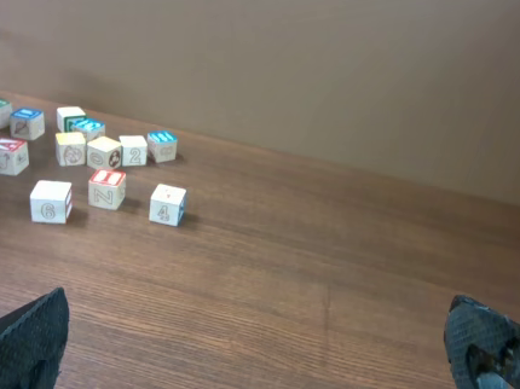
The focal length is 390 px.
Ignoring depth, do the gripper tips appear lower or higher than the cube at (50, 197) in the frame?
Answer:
lower
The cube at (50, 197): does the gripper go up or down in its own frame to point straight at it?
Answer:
down
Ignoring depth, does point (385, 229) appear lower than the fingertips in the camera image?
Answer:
no
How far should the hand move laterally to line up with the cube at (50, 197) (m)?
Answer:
0.194 to the left
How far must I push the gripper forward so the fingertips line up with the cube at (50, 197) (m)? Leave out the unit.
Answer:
0.245
